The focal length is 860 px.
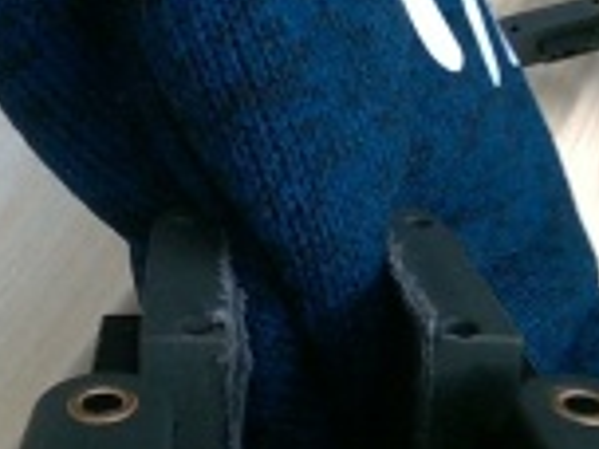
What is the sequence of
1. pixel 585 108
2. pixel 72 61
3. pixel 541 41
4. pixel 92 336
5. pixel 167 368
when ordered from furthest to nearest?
pixel 585 108, pixel 541 41, pixel 92 336, pixel 72 61, pixel 167 368

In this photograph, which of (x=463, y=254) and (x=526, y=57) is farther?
(x=526, y=57)

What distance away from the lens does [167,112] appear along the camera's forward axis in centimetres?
9.8

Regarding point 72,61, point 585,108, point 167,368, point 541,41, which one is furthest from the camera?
point 585,108

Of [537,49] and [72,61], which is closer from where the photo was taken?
[72,61]

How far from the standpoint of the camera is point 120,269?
235 millimetres

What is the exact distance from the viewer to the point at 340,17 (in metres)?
0.113

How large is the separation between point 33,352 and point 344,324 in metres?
0.145

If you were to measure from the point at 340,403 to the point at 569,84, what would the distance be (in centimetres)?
27.2

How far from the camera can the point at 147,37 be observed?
0.302 feet

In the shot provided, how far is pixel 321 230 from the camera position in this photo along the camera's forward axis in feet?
0.307

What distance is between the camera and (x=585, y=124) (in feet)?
1.097

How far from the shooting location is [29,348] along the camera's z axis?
217mm

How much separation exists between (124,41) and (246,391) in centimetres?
4.4

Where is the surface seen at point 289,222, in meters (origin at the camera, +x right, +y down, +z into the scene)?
(-0.001, 0.000, 0.093)

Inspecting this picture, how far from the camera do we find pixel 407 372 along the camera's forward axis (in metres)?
0.084

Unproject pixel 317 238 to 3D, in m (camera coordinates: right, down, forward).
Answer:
(0.002, 0.001, 0.094)

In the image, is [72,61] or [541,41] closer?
[72,61]

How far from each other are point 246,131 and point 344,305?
0.022 metres

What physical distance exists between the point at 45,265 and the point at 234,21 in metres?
0.151

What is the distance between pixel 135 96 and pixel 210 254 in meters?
0.025

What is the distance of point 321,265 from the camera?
94 mm

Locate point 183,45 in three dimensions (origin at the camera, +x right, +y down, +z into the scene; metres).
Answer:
(-0.013, -0.019, 0.091)
